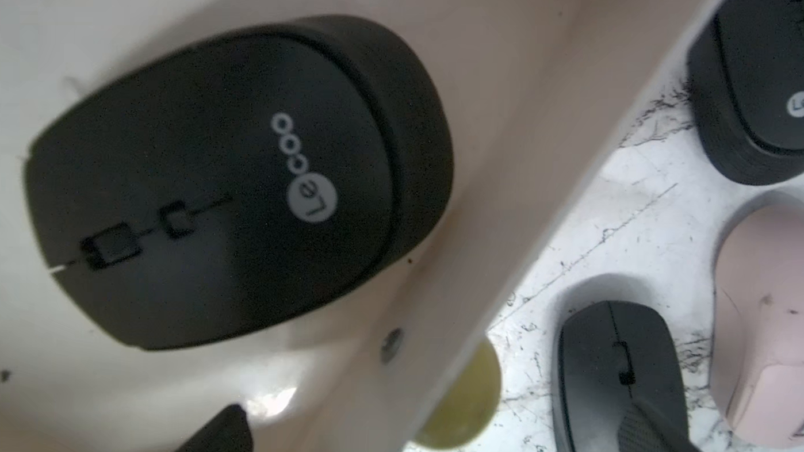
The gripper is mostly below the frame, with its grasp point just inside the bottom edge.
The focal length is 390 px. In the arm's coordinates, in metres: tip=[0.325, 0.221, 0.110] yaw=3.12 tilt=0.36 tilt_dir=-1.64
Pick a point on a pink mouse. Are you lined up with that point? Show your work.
Pink mouse: pixel (793, 351)
Where the gripper would land: (428, 304)
Offset right in the picture ≈ 0.156 m
Offset up in the picture ≈ -0.010 m
Picture right, in the arm's axes = (cos(yaw), sin(yaw)) = (cos(3.12), sin(3.12)) = (-1.000, 0.022)
Picture up, in the arm's axes = (-sin(yaw), cos(yaw)) = (-0.022, -1.000)
Move = offset right * picture right + offset up * picture up = 0.156 * (-1.000, 0.022) + (-0.010) * (-0.022, -1.000) = (-0.156, 0.013) m
New position = tip + move = (0.325, 0.221) + (-0.156, 0.013) = (0.169, 0.234) m
Length of the move = sqrt((-0.156)^2 + 0.013^2) = 0.157 m
Lined up (within 0.02 m)? 0.157 >= 0.02, so no
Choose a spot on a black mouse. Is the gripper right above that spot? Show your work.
Black mouse: pixel (774, 58)
Where the gripper would land: (428, 304)
Offset right in the picture ≈ 0.137 m
Offset up in the picture ≈ 0.103 m
Picture right, in the arm's axes = (cos(yaw), sin(yaw)) = (cos(3.12), sin(3.12)) = (-1.000, 0.022)
Picture up, in the arm's axes = (-sin(yaw), cos(yaw)) = (-0.022, -1.000)
Move = offset right * picture right + offset up * picture up = 0.137 * (-1.000, 0.022) + 0.103 * (-0.022, -1.000) = (-0.139, -0.100) m
New position = tip + move = (0.325, 0.221) + (-0.139, -0.100) = (0.186, 0.121) m
Length of the move = sqrt((-0.139)^2 + (-0.100)^2) = 0.171 m
Lined up (within 0.02 m)? 0.171 >= 0.02, so no
